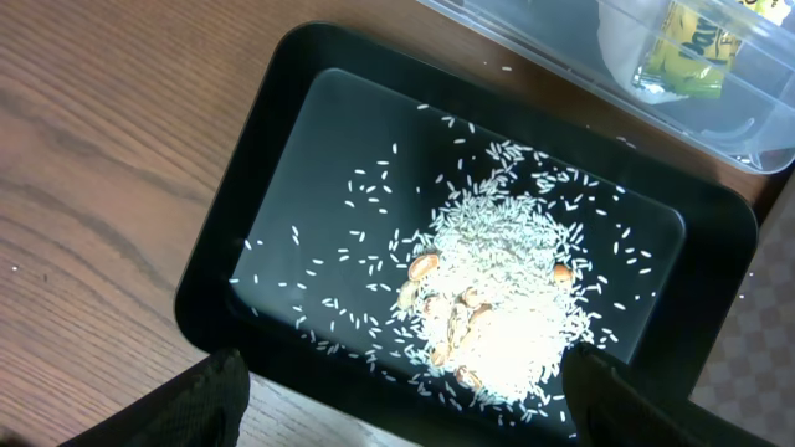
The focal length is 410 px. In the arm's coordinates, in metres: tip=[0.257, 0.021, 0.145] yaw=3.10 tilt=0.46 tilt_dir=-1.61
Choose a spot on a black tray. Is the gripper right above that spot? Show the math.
Black tray: at (343, 91)
Where the gripper would land: (398, 280)
Gap right in the picture ≈ -0.035 m
Gap up in the picture ≈ 0.117 m
Picture right, in the arm's axes = (cos(yaw), sin(yaw)) = (cos(3.10), sin(3.10)) = (-0.999, 0.042)
Picture up, in the arm's axes = (-sin(yaw), cos(yaw)) = (-0.042, -0.999)
Move = gap right * picture right + gap up * picture up = -0.035 * (-0.999, 0.042) + 0.117 * (-0.042, -0.999) = (0.030, -0.118) m
Target = tip + move = (0.257, 0.021) + (0.030, -0.118) = (0.287, -0.097) m
Length of the move = sqrt(0.030^2 + (-0.118)^2) = 0.122 m
Lined up (within 0.02 m)? 0.122 >= 0.02, so no
